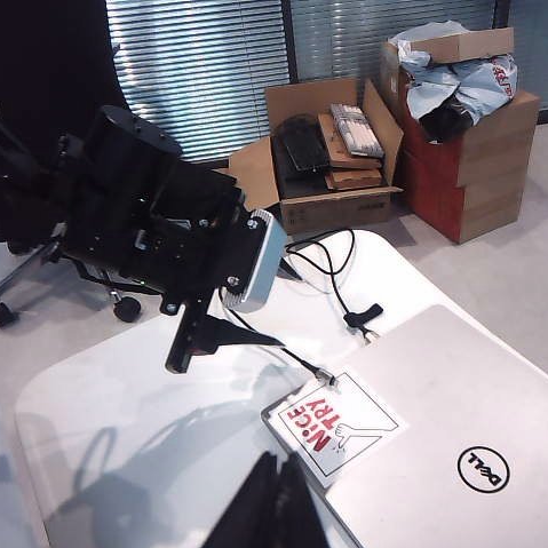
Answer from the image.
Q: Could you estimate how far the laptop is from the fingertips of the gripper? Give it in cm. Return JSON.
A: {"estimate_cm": 37.1}
